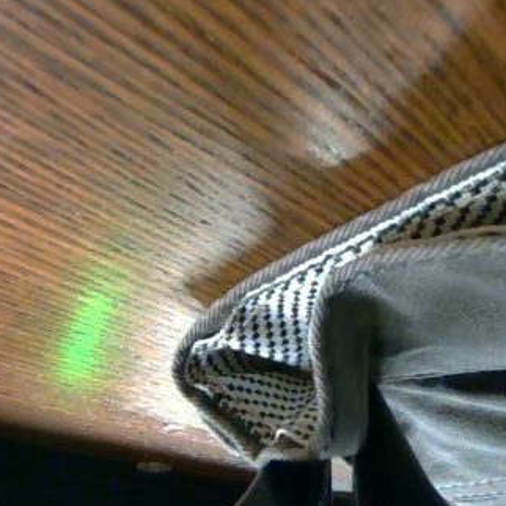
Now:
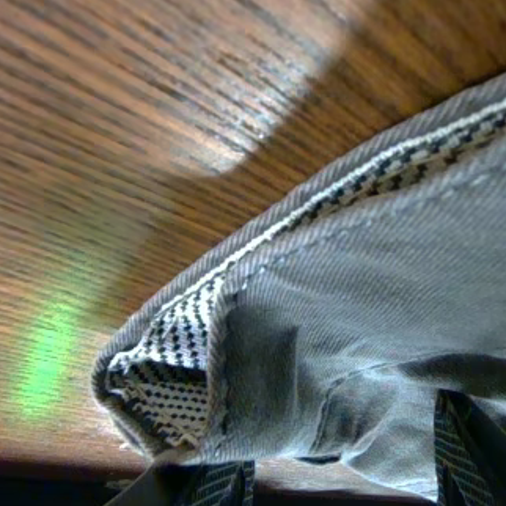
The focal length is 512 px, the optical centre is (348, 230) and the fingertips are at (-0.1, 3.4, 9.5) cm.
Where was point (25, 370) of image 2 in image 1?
[98, 344]
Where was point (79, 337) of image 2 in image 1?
[160, 315]
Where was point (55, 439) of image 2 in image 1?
[103, 415]
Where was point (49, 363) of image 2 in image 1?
[123, 340]
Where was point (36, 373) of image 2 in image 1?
[108, 348]
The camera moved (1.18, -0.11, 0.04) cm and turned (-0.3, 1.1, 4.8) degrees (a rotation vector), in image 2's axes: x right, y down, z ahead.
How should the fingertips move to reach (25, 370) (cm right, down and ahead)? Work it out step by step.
Match in image 1: (98, 344)
Lens distortion: small
Without the rotation = (98, 344) rotated by (0.3, -1.1, -4.8) degrees = (96, 363)
Parallax in x = 96 - 25 = 71 px
Pixels from centre = 96 - 348 = -252 px
Depth = (focal length · move right - pixels from centre · move ahead) / parallax = (512 · 1.18 - (-252) · 0.04) / 71 = (604.16 - (-10.08)) / 71 = 614.24 / 71 = 8.7 cm
Right of the camera = (x - centre x) · depth / focal length = (25 - 348) · 8.7 / 512 = -5.5 cm
Down from the camera = (y - centre y) · depth / focal length = (370 - 230) · 8.7 / 512 = 2.4 cm
From the fingertips = (right, down, depth) - fingertips = (-5.5, 2.4, 8.7) - (-0.1, 3.4, 9.5) = (-5.4, -1.0, -0.8) cm
If I closed now, would that point be between the fingertips? no
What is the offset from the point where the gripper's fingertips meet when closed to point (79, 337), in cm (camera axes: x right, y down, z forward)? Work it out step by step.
Match in image 1: (160, 315)
Lens distortion: small
Without the rotation = (160, 315) rotated by (0.3, -1.1, -4.8) degrees = (157, 329)
Parallax in x = 157 - 79 = 78 px
Pixels from centre = 157 - 348 = -191 px
Depth = (focal length · move right - pixels from centre · move ahead) / parallax = (512 · 1.18 - (-191) · 0.04) / 78 = (604.16 - (-7.64)) / 78 = 611.8 / 78 = 7.8 cm
Right of the camera = (x - centre x) · depth / focal length = (79 - 348) · 7.8 / 512 = -4.1 cm
Down from the camera = (y - centre y) · depth / focal length = (337 - 230) · 7.8 / 512 = 1.6 cm
From the fingertips = (right, down, depth) - fingertips = (-4.1, 1.6, 7.8) - (-0.1, 3.4, 9.5) = (-4.0, -1.8, -1.7) cm
If I closed now, would that point be between the fingertips? no
